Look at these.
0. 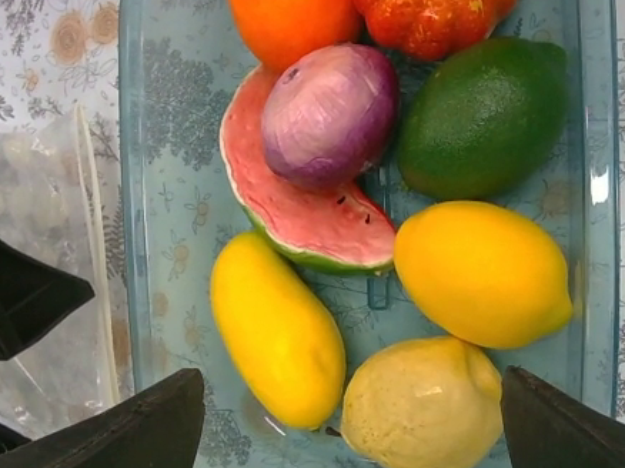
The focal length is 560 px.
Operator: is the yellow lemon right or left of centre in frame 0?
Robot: right
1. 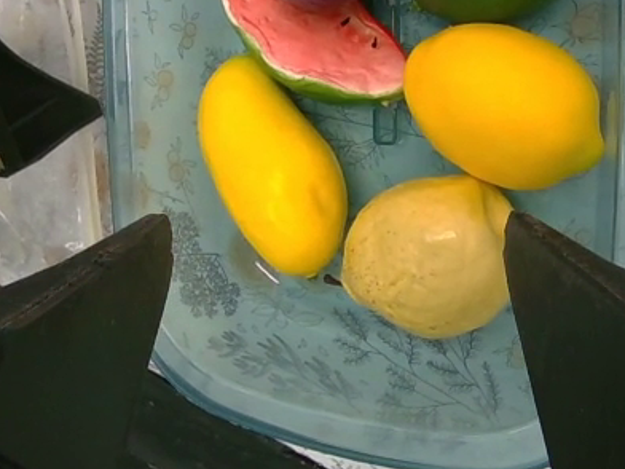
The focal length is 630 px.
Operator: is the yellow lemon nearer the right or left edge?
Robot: right
